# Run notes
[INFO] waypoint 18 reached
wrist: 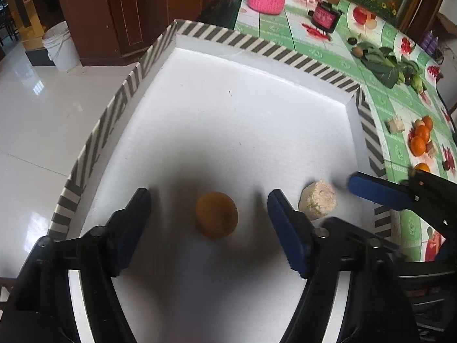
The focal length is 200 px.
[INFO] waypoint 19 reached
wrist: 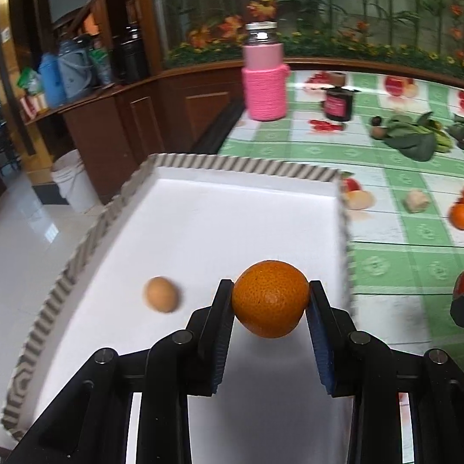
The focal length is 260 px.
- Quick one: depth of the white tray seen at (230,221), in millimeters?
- 262 millimetres
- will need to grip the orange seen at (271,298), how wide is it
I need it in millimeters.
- 31 millimetres
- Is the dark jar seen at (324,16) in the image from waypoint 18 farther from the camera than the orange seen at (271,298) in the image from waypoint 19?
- yes
